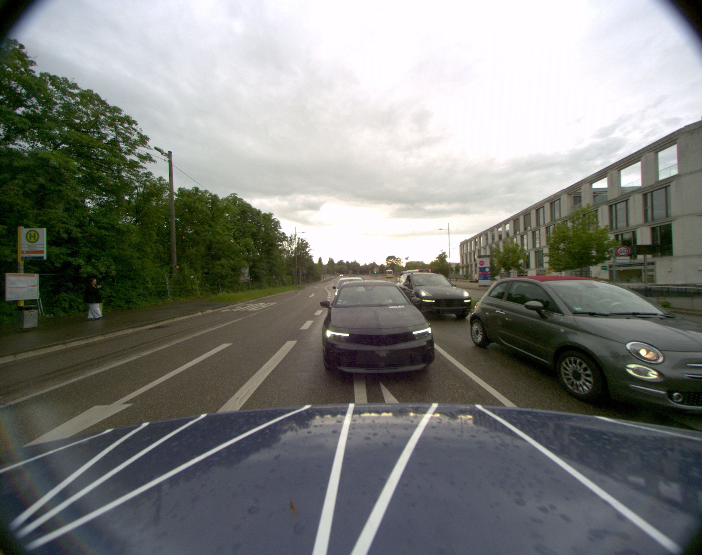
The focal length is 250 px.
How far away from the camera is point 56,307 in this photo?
1102 centimetres

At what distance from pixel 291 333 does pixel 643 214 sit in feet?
135

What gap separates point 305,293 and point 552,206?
45.5 metres

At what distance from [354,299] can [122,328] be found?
366 inches

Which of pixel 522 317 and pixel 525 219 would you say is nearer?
pixel 522 317

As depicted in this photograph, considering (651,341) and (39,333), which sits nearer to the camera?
(651,341)

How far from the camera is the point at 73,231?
11002 mm

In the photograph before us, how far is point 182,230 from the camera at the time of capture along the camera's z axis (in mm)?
21496

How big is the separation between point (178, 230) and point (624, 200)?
4928cm

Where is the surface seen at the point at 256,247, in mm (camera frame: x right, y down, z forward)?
(-14193, -4862, 36368)

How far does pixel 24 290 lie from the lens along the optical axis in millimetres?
7916

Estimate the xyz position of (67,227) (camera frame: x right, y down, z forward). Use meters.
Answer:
(-11.45, -2.12, 9.89)

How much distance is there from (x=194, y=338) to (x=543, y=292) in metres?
8.91

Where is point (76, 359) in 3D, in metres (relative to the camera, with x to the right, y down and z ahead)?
(-6.71, 1.92, 6.00)

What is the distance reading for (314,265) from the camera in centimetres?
7448

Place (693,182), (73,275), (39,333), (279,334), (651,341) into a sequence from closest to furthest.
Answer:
(651,341) < (279,334) < (39,333) < (73,275) < (693,182)

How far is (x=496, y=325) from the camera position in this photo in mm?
4578

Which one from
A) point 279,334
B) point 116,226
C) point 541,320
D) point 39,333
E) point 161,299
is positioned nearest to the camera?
point 541,320

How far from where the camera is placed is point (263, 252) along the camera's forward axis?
3878cm

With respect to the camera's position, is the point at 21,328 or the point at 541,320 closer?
the point at 541,320

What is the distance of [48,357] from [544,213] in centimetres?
5957

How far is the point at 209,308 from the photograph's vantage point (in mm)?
14546

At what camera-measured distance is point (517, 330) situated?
3835 mm
